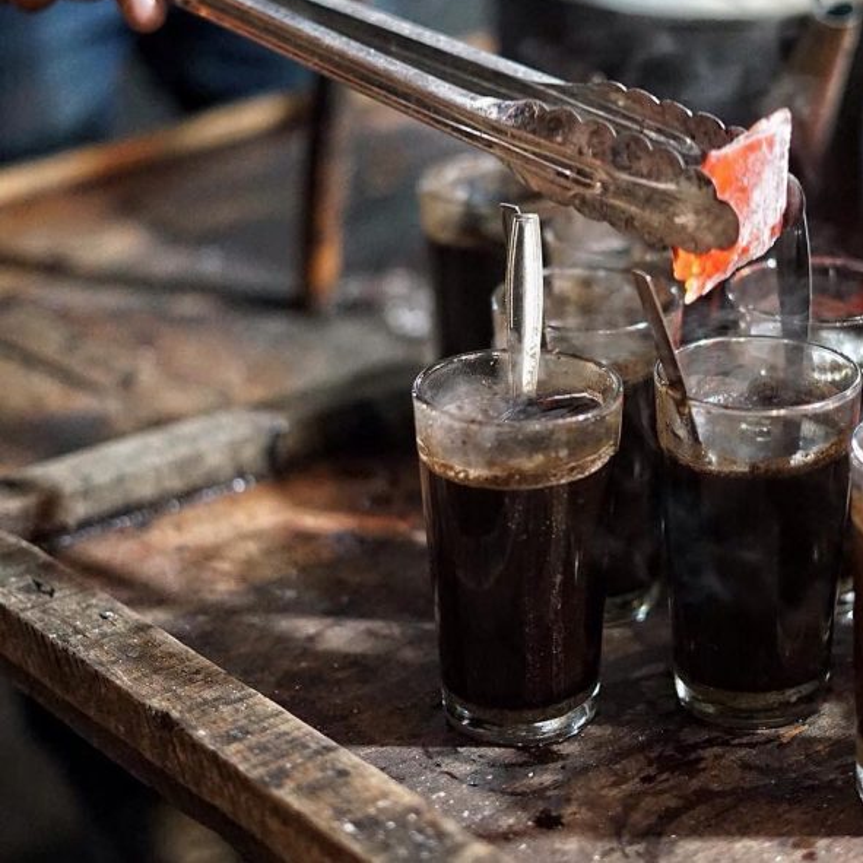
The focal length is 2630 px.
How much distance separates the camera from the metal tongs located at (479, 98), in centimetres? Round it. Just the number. 86
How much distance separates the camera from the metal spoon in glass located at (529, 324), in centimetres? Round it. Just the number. 86
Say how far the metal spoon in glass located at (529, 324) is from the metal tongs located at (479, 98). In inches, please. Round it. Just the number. 3
